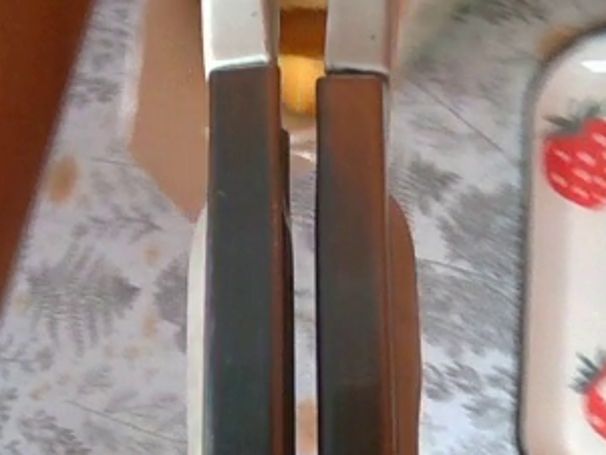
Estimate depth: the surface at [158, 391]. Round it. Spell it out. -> sixty-one centimetres
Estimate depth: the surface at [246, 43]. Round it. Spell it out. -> nine centimetres
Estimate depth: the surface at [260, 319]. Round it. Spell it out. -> eight centimetres
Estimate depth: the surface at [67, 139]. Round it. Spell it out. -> seventy-five centimetres
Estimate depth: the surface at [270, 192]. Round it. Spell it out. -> eight centimetres
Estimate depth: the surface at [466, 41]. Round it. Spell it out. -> fifty-one centimetres
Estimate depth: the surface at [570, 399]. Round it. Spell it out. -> forty-two centimetres
